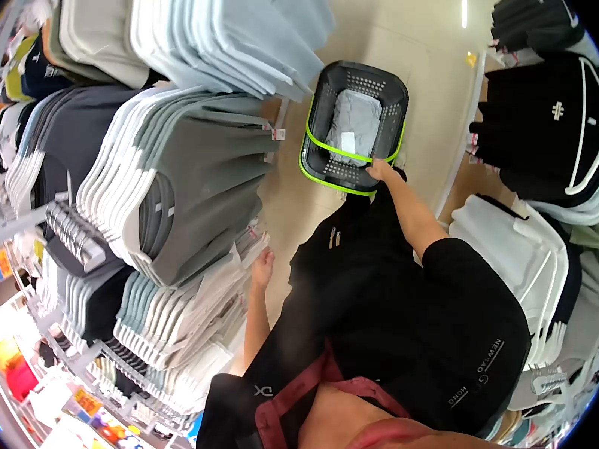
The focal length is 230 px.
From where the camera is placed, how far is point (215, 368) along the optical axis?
0.876 m

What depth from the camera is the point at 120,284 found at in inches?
20.56

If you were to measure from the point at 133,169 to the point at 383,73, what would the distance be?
3.059ft

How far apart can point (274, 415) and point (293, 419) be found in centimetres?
2.2

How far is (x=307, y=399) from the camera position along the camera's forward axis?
0.630 ft

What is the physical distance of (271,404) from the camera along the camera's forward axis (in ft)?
0.572

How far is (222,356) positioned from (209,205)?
797 millimetres

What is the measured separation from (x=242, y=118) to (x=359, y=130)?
0.906 metres

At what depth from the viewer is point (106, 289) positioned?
47.9 cm

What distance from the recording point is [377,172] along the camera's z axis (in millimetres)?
649

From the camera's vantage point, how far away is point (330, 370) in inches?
8.91

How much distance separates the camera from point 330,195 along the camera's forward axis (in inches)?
57.03

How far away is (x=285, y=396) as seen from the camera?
0.187 m

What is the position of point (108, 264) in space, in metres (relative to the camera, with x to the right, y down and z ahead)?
(-0.520, 0.112, 0.463)

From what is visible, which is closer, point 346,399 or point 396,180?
point 346,399

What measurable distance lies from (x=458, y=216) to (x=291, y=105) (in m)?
1.115

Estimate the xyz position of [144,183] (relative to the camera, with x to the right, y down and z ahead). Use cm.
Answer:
(-25.6, -6.8, 31.6)

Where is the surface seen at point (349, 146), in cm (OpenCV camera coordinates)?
(27.6, -42.7, 119.7)

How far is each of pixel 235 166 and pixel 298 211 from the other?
3.049 feet
